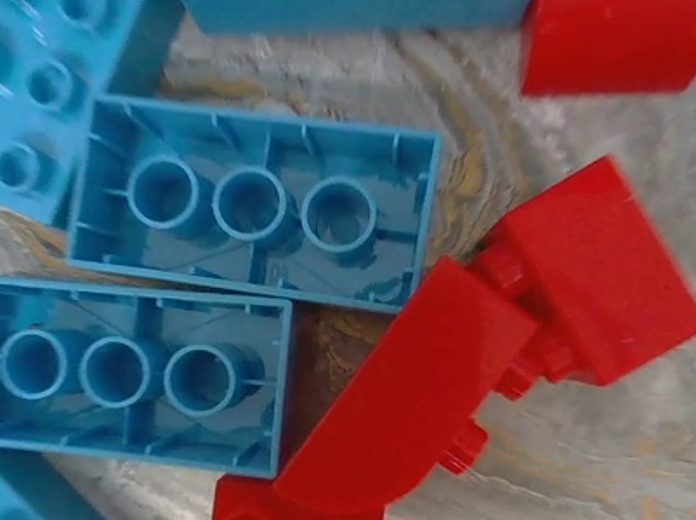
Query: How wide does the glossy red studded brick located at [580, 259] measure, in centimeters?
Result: Something like 2.2cm.
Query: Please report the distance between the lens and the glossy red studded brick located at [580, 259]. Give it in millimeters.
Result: Close to 105mm.
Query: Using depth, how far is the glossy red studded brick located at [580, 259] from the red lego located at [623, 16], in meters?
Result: Roughly 0.047m.
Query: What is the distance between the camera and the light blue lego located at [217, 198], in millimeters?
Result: Somewhere near 120mm.
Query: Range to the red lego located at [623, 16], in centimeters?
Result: Roughly 11.6cm from the viewpoint.
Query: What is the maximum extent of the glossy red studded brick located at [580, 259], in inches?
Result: Somewhere around 1.2in.
